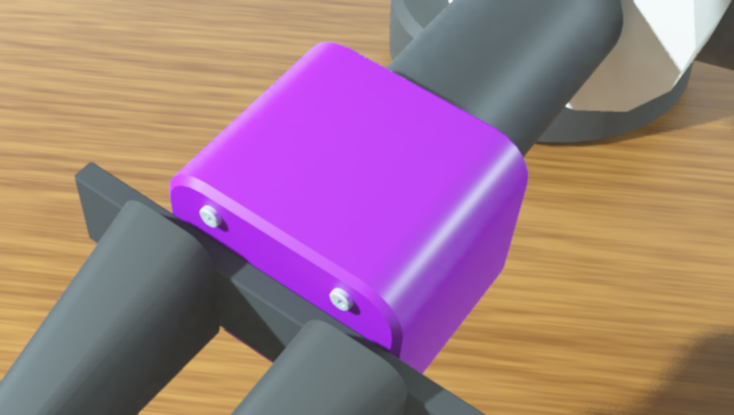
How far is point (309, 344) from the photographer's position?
219mm

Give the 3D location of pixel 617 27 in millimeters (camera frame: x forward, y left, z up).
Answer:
(299, -68, 49)

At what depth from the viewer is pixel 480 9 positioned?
0.913 feet

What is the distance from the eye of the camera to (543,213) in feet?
1.423

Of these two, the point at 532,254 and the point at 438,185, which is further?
the point at 532,254

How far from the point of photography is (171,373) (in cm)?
24.6

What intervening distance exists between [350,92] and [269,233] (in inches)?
1.63

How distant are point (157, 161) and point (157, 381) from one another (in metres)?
0.223

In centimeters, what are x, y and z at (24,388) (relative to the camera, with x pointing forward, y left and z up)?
(21.4, 6.6, -3.5)

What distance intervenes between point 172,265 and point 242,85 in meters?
0.272

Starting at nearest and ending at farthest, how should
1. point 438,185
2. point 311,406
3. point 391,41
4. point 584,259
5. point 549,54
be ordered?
point 311,406
point 438,185
point 549,54
point 584,259
point 391,41

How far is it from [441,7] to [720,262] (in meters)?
0.159

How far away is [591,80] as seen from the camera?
32.6 cm

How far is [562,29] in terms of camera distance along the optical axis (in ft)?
0.920

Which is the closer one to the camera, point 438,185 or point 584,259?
point 438,185

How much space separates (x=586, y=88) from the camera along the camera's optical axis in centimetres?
33.0

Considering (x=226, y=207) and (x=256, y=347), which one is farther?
(x=256, y=347)

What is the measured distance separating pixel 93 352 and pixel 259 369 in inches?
6.28

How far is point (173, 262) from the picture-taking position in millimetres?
229

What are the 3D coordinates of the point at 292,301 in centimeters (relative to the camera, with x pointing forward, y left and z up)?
(23.3, 1.6, -2.0)

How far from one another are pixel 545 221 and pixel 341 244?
0.221 metres

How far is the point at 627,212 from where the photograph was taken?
43.5 cm

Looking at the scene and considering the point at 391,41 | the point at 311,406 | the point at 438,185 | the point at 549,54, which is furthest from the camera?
the point at 391,41
